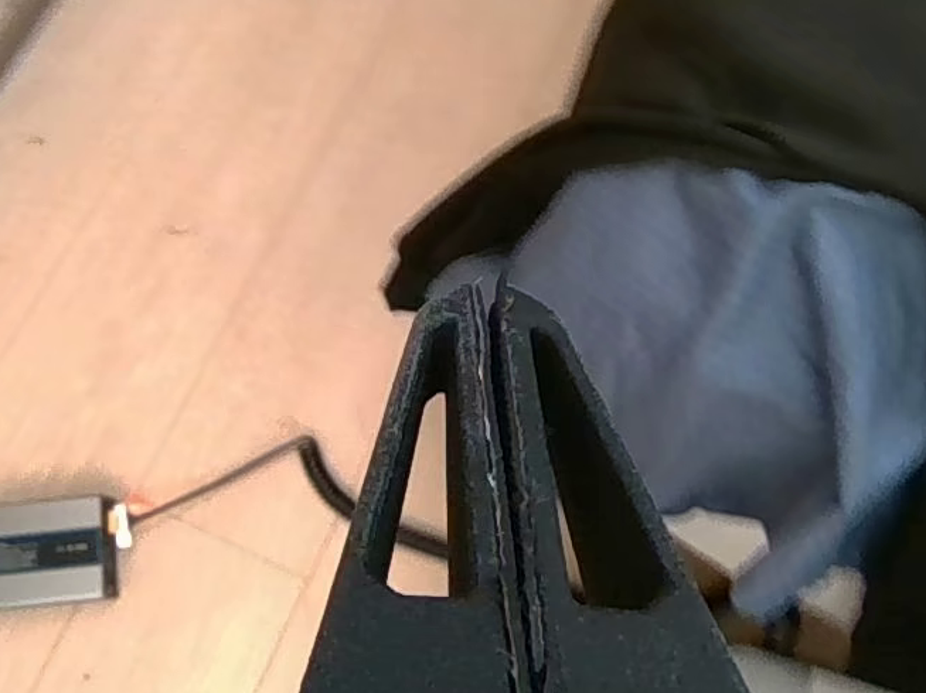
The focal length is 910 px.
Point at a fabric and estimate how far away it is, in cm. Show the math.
Pixel: (738, 289)
Opposite edges: (595, 172), (901, 488)
Apparent size = sqrt((901 - 595)^2 + (488 - 172)^2) = 440 px
Actual size ≈ 20.9 cm
Distance from the camera = focal length * actual size / apparent size = 910 * 20.9 / 440 = 43.2 cm
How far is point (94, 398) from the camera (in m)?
0.983
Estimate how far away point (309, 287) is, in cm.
102.4
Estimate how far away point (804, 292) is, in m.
0.409
